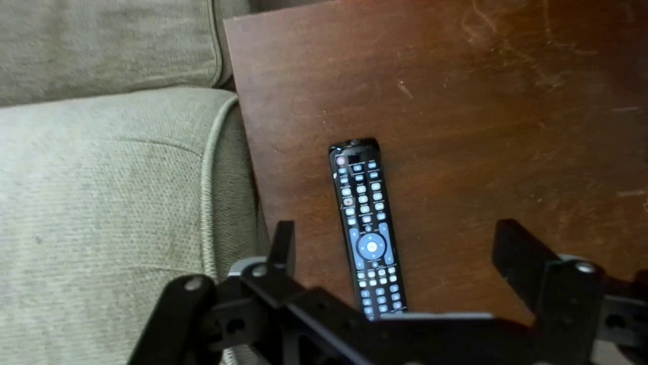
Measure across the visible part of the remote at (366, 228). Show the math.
Actual span ≈ 5.0 cm
Edges: (343, 233), (392, 224)
Apparent span = √((392 - 343)² + (233 - 224)²) = 50 px
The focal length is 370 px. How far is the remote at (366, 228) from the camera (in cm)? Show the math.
Distance from the camera = focal length × actual span / apparent span = 370 × 5.0 / 50 = 37.0 cm
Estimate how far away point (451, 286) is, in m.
0.406
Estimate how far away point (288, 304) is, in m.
0.092
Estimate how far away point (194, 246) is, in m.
0.262
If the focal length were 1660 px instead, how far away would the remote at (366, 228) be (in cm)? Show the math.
Distance from the camera = focal length × actual span / apparent span = 1660 × 5.0 / 50 = 166.0 cm
